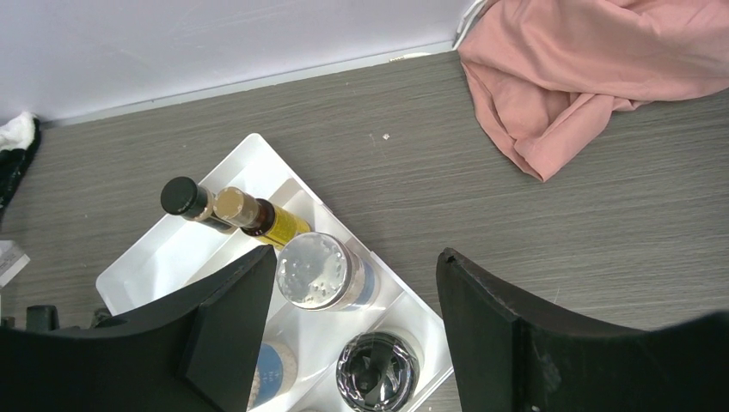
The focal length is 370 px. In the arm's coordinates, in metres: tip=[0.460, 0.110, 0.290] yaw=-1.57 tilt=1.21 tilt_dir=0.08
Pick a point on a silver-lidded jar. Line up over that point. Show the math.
Silver-lidded jar: at (378, 364)
Going straight down, the gripper lands at: (410, 306)
Error right in the image ≈ -0.016 m
Error up in the image ≈ -0.050 m
Image right, in the arm's axes = (cos(yaw), sin(yaw)) = (cos(-1.57), sin(-1.57)) = (0.001, -1.000)
Image up, in the arm's axes = (-sin(yaw), cos(yaw)) = (1.000, 0.001)
Move = error right * image right + error up * image up = -0.016 * (0.001, -1.000) + (-0.050) * (1.000, 0.001) = (-0.050, 0.016) m
New position = tip + move = (0.460, 0.110) + (-0.050, 0.016) = (0.410, 0.126) m
Length of the move = sqrt((-0.050)^2 + 0.016^2) = 0.052 m
Already lined up (within 0.02 m)? 0.052 >= 0.02, so no
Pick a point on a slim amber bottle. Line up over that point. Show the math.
Slim amber bottle: at (269, 223)
Going straight down, the gripper lands at: (410, 306)
Error right in the image ≈ -0.115 m
Error up in the image ≈ 0.069 m
Image right, in the arm's axes = (cos(yaw), sin(yaw)) = (cos(-1.57), sin(-1.57)) = (0.001, -1.000)
Image up, in the arm's axes = (-sin(yaw), cos(yaw)) = (1.000, 0.001)
Move = error right * image right + error up * image up = -0.115 * (0.001, -1.000) + 0.069 * (1.000, 0.001) = (0.069, 0.115) m
New position = tip + move = (0.460, 0.110) + (0.069, 0.115) = (0.529, 0.225) m
Length of the move = sqrt(0.069^2 + 0.115^2) = 0.134 m
Already lined up (within 0.02 m)? 0.134 >= 0.02, so no
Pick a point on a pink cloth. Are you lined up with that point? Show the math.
Pink cloth: at (568, 60)
Going straight down, the gripper lands at: (410, 306)
Error right in the image ≈ 0.174 m
Error up in the image ≈ 0.227 m
Image right, in the arm's axes = (cos(yaw), sin(yaw)) = (cos(-1.57), sin(-1.57)) = (0.001, -1.000)
Image up, in the arm's axes = (-sin(yaw), cos(yaw)) = (1.000, 0.001)
Move = error right * image right + error up * image up = 0.174 * (0.001, -1.000) + 0.227 * (1.000, 0.001) = (0.227, -0.174) m
New position = tip + move = (0.460, 0.110) + (0.227, -0.174) = (0.687, -0.064) m
Length of the move = sqrt(0.227^2 + (-0.174)^2) = 0.286 m
Lined up (within 0.02 m)? 0.286 >= 0.02, so no
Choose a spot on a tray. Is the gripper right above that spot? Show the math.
Tray: at (180, 251)
Going straight down, the gripper lands at: (410, 306)
Error right in the image ≈ -0.287 m
Error up in the image ≈ 0.075 m
Image right, in the arm's axes = (cos(yaw), sin(yaw)) = (cos(-1.57), sin(-1.57)) = (0.001, -1.000)
Image up, in the arm's axes = (-sin(yaw), cos(yaw)) = (1.000, 0.001)
Move = error right * image right + error up * image up = -0.287 * (0.001, -1.000) + 0.075 * (1.000, 0.001) = (0.075, 0.287) m
New position = tip + move = (0.460, 0.110) + (0.075, 0.287) = (0.535, 0.397) m
Length of the move = sqrt(0.075^2 + 0.287^2) = 0.297 m
Lined up (within 0.02 m)? 0.297 >= 0.02, so no
